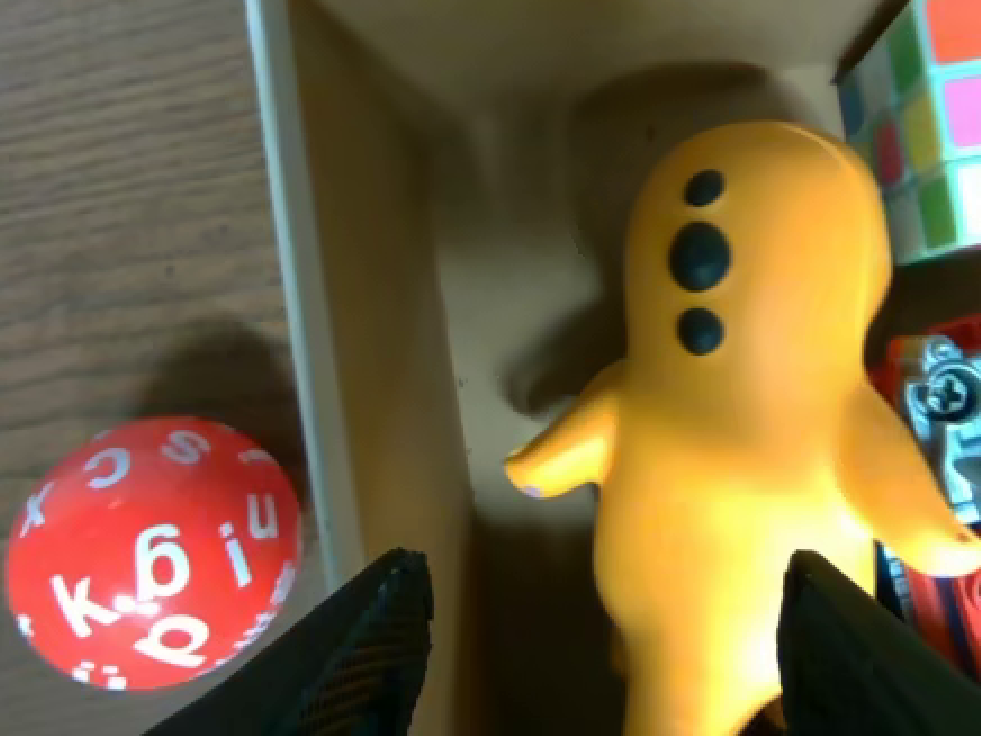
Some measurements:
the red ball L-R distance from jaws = Left: 9.4 cm.
